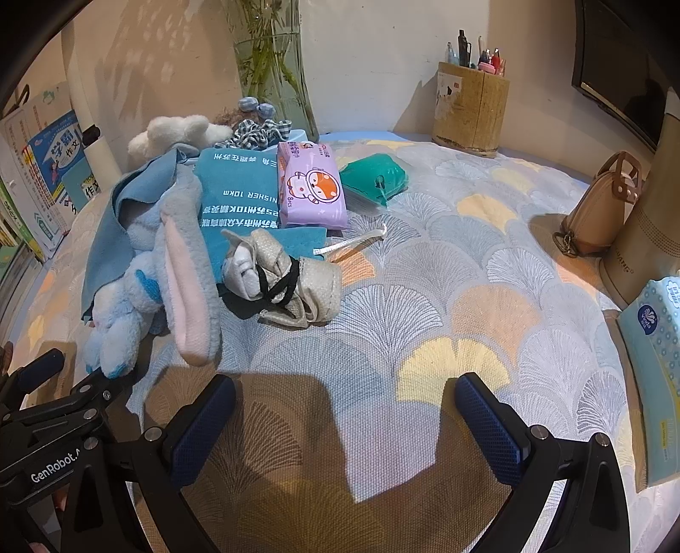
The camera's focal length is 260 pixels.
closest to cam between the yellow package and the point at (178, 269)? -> The camera can't see the yellow package from here.
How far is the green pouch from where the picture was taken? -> Depth: 17.2 cm.
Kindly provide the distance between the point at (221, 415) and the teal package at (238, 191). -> 13.8 cm
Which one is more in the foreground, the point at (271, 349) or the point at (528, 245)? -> The point at (271, 349) is closer.
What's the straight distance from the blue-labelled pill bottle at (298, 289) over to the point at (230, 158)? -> I can't tell, because I don't see any blue-labelled pill bottle.
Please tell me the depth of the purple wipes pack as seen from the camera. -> Estimated at 14.7 cm.
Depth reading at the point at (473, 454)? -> Depth: 8.8 cm.
